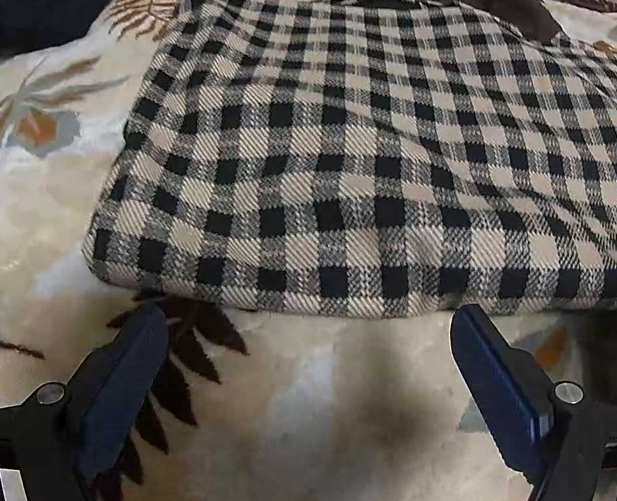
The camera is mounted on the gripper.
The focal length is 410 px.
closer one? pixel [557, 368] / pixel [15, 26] pixel [557, 368]
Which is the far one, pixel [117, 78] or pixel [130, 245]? pixel [117, 78]
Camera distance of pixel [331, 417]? 14.4 centimetres
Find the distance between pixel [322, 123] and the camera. 18.2 centimetres
